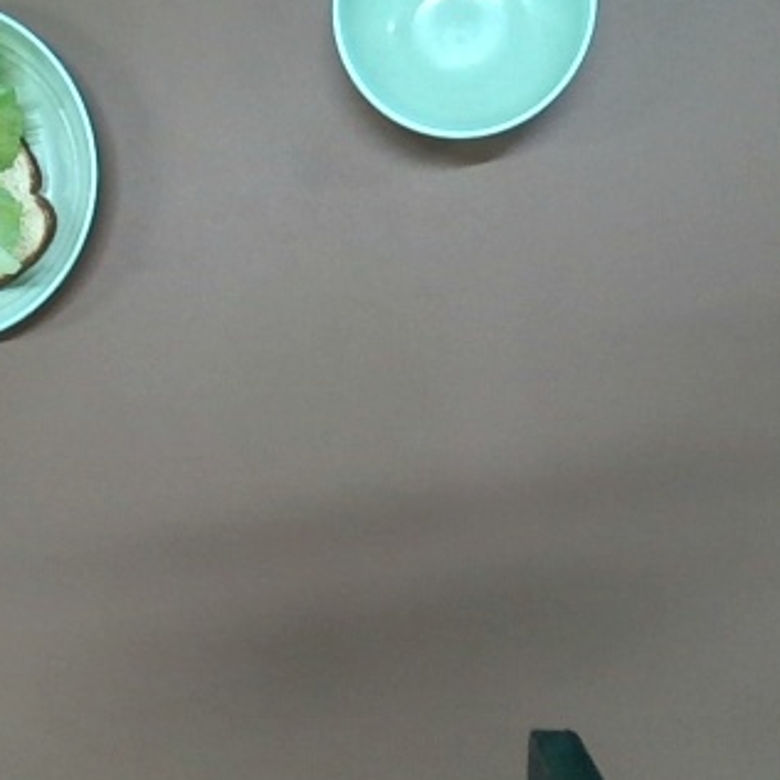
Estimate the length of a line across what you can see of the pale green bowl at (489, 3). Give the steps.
Real span ~ 13.4 cm
Edges: (334, 3), (596, 3)
Span in pixels = 596 - 334 = 262 px
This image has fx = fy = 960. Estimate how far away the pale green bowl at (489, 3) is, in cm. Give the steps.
Distance = focal length * real span / span in pixels = 960 * 13.4 / 262 = 49.1 cm
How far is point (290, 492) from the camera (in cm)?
57.5
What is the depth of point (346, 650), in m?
0.581
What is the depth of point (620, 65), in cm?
53.7
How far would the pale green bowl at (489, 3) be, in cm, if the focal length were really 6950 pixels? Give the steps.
Distance = focal length * real span / span in pixels = 6950 * 13.4 / 262 = 355.5 cm
